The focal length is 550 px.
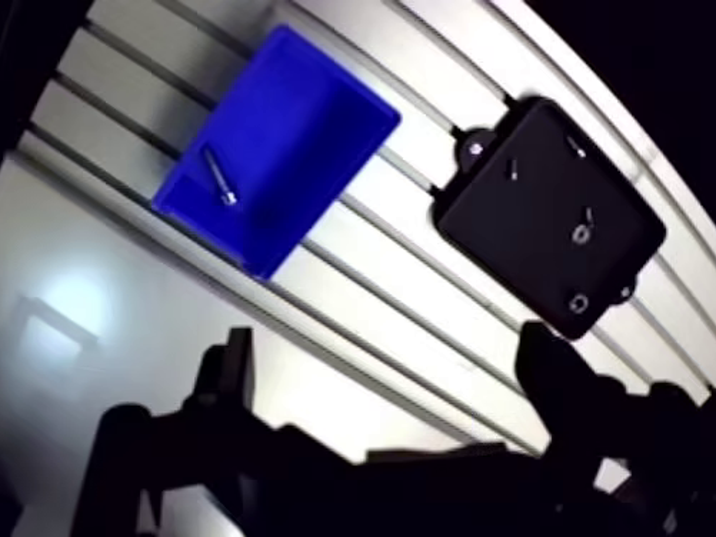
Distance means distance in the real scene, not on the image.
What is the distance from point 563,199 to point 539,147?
5.4 cm

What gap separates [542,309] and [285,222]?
259 mm

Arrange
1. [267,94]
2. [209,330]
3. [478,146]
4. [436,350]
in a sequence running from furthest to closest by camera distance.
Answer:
[436,350] > [209,330] > [478,146] > [267,94]

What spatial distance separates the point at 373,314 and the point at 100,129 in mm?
286

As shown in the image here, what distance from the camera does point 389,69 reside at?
40.8 cm

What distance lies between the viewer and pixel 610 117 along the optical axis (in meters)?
0.440

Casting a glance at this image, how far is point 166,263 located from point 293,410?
188mm

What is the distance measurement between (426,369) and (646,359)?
263 millimetres

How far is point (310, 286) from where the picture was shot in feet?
1.560

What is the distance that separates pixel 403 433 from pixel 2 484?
0.486m

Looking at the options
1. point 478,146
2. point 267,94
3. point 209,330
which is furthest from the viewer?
point 209,330

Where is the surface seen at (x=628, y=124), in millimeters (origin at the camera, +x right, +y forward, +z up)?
(249, 444, 129)

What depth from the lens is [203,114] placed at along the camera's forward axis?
408 millimetres

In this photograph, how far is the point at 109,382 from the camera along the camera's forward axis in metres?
0.483

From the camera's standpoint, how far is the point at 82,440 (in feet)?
1.669

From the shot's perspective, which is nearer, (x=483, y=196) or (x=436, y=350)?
(x=483, y=196)

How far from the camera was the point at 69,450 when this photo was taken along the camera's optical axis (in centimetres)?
51.3

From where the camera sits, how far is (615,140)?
0.453 m

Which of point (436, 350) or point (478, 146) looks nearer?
point (478, 146)

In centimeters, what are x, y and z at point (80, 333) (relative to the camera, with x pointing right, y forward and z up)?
(-25.5, 45.9, -6.1)

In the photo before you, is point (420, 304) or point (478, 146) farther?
point (420, 304)

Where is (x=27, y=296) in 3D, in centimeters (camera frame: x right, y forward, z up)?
(-30.2, 43.9, -2.6)

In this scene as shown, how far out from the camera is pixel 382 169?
1.448 ft
